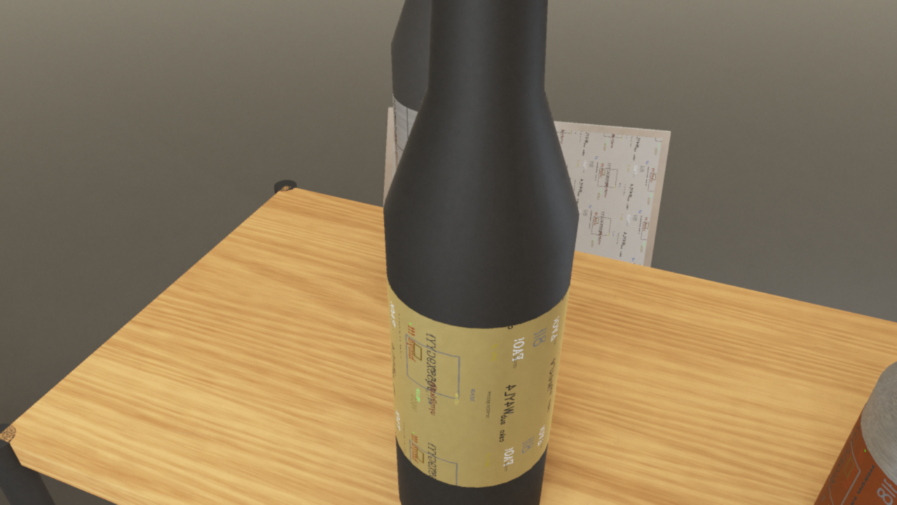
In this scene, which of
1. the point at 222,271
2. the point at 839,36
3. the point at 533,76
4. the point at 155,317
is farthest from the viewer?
the point at 839,36

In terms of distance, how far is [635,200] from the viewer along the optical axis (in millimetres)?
860

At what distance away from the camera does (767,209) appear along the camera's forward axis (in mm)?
1086

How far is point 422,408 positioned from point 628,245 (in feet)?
2.24

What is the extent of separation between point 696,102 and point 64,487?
124.4 centimetres

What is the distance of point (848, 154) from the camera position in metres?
1.23

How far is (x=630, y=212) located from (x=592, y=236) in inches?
2.12

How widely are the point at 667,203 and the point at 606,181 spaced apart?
0.28 meters

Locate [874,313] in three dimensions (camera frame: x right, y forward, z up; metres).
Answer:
(0.535, 0.890, -0.076)

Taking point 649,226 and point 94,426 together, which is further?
point 649,226

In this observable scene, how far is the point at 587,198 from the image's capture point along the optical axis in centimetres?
86.9

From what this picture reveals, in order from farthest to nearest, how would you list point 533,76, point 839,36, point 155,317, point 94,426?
1. point 839,36
2. point 155,317
3. point 94,426
4. point 533,76

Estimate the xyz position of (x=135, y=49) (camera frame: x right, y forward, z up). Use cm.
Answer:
(-71.6, 162.1, 46.4)

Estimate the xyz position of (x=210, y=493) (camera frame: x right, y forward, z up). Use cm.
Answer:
(-9.9, 29.4, -10.0)

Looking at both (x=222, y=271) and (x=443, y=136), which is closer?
(x=443, y=136)

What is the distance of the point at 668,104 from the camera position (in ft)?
4.59

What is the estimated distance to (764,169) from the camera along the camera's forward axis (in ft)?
3.90

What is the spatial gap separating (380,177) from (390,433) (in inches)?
33.96

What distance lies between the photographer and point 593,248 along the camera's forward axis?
34.74 inches

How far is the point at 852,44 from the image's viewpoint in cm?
168.5

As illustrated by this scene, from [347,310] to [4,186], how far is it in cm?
98.9

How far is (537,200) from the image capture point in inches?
7.60
